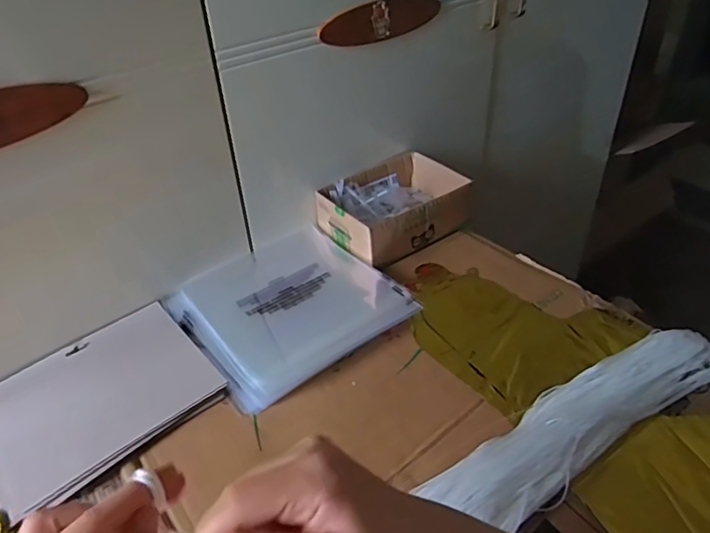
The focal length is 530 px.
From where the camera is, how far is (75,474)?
499 millimetres

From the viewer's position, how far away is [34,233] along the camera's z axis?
63.1 centimetres

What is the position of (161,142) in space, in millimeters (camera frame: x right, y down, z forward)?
(-253, -164, 694)

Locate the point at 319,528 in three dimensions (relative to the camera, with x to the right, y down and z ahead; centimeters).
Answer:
(-1.5, 11.0, 23.6)

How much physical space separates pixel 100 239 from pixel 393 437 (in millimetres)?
435

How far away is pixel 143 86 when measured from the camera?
66.7 centimetres

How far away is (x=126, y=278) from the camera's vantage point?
2.234ft

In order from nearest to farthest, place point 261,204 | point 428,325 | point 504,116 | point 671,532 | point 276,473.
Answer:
1. point 276,473
2. point 671,532
3. point 428,325
4. point 261,204
5. point 504,116

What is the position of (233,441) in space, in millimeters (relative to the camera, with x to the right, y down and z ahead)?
(-114, 162, 515)

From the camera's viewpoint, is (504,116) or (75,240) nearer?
(75,240)

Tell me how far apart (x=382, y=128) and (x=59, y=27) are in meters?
0.454

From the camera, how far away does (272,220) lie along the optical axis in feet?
2.425

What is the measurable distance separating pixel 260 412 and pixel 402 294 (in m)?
0.211

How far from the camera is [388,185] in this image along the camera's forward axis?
0.800 m

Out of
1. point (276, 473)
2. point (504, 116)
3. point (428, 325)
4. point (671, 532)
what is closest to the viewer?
point (276, 473)

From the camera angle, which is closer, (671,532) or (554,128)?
(671,532)

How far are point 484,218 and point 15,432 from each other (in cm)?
110.0

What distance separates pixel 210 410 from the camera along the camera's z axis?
0.544 metres

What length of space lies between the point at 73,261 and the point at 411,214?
0.422 m

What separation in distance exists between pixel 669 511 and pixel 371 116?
615mm

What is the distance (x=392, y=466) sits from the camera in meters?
0.488

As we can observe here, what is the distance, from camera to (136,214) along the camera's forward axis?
692 millimetres

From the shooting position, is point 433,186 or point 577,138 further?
point 577,138
